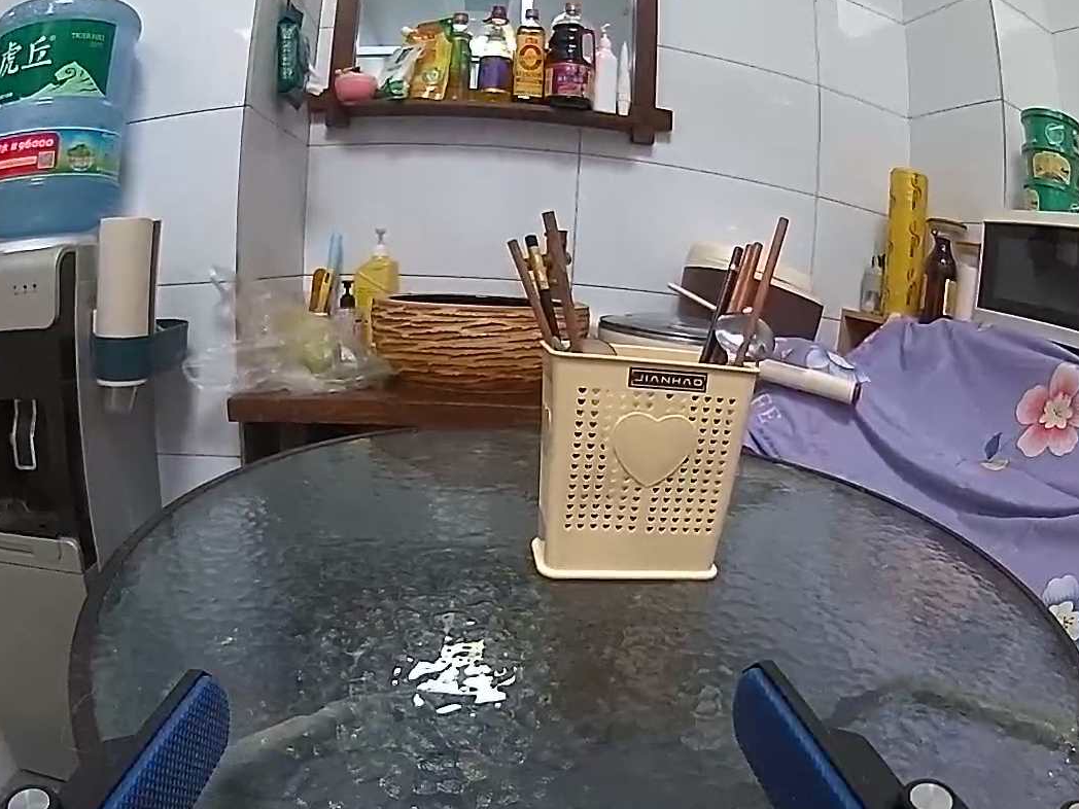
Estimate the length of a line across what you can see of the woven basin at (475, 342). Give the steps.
Physical size ≈ 14.5 cm
Edge pixels: (454, 386), (459, 294)
Apparent size = √((459 - 454)² + (386 - 294)²) = 92 px
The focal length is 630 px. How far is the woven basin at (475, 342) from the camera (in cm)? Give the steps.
Distance = focal length · physical size / apparent size = 630 · 14.5 / 92 = 99.3 cm
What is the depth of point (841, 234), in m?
1.285
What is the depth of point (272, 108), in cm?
95.1
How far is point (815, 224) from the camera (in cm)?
127.9
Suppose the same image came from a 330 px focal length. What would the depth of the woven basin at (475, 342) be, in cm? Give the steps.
Distance = focal length · physical size / apparent size = 330 · 14.5 / 92 = 52.0 cm
